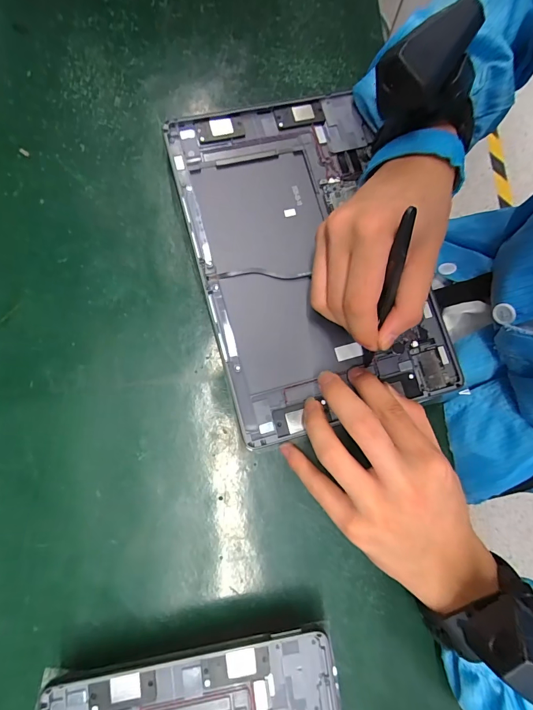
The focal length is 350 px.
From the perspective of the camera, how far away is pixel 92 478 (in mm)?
243

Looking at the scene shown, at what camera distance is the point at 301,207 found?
0.281 meters

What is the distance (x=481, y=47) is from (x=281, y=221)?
0.532 ft

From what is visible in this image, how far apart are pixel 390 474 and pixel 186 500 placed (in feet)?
0.461

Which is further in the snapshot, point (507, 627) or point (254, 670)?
point (254, 670)

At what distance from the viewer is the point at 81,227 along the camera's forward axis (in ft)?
0.895

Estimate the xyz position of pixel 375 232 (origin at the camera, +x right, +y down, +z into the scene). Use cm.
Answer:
(5.8, -6.5, 19.0)

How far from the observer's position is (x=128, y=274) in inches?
10.68

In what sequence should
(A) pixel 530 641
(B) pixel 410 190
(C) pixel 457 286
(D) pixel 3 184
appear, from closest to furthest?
(A) pixel 530 641
(B) pixel 410 190
(D) pixel 3 184
(C) pixel 457 286

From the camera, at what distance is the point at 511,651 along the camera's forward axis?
156 mm

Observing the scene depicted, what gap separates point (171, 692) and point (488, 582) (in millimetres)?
198

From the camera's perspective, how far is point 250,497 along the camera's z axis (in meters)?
0.254

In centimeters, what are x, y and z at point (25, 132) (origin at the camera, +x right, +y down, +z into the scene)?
(-18.8, -17.4, 28.3)

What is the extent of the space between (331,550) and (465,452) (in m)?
0.216

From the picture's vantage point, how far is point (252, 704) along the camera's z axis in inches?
8.17

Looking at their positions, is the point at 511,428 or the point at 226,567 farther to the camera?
the point at 511,428

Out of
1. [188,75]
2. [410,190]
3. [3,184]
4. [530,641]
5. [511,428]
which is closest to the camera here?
[530,641]

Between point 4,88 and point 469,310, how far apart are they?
0.462 m

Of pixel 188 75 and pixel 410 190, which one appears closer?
pixel 410 190

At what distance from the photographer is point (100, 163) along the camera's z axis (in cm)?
28.4

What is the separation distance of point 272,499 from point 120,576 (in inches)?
4.43

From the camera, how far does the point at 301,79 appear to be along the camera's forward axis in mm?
316

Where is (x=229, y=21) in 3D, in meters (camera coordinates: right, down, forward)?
(-0.032, -0.293, 0.319)
